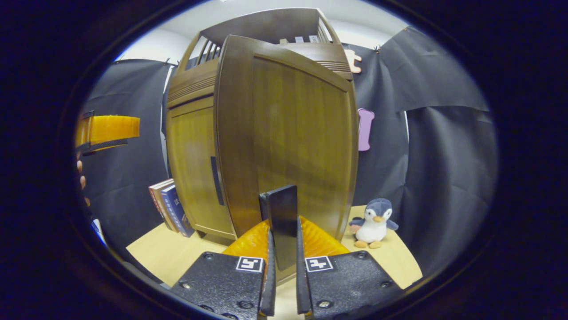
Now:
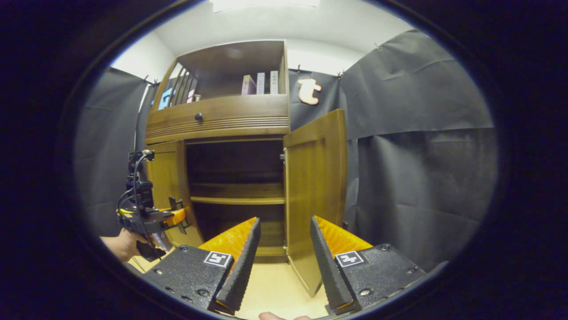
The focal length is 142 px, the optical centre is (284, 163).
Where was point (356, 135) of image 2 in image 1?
[405, 107]
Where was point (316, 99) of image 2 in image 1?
[358, 68]
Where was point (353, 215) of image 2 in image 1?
[398, 197]
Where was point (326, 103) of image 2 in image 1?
[370, 73]
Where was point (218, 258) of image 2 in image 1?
on the gripper
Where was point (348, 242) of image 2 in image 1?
on the gripper
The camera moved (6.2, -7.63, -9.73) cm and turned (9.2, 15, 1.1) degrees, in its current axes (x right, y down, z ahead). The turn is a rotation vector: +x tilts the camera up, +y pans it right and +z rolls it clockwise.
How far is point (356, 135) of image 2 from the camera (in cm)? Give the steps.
Same point in image 1: (405, 107)
Lens distortion: too large to triangulate
Estimated depth: about 95.8 cm
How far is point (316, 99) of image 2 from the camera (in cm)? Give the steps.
Same point in image 1: (358, 68)
Lens distortion: too large to triangulate
Estimated depth: about 110.5 cm
